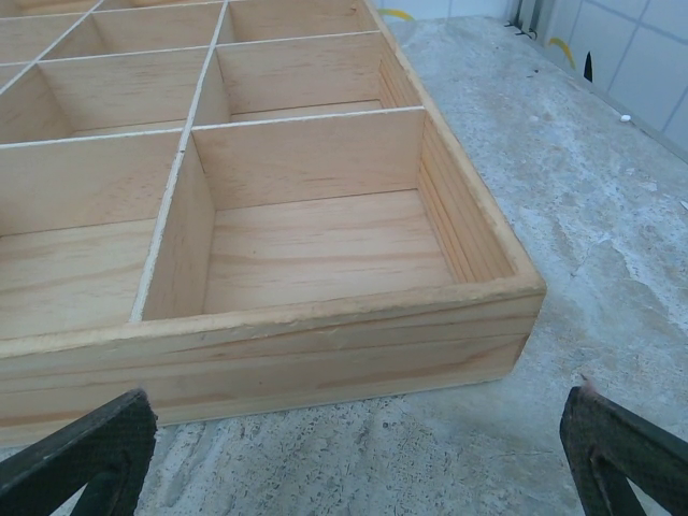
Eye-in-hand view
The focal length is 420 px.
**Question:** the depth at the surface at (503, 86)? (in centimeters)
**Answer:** I'd estimate 32 cm.

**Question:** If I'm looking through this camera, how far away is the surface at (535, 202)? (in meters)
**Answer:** Roughly 0.22 m.

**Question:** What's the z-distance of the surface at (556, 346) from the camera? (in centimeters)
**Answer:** Its depth is about 16 cm.

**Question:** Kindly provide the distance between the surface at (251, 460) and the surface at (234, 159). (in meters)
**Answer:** I'd say 0.13 m.

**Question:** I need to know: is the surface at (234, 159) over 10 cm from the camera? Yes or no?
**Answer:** yes

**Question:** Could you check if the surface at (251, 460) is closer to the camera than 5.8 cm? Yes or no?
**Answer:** no

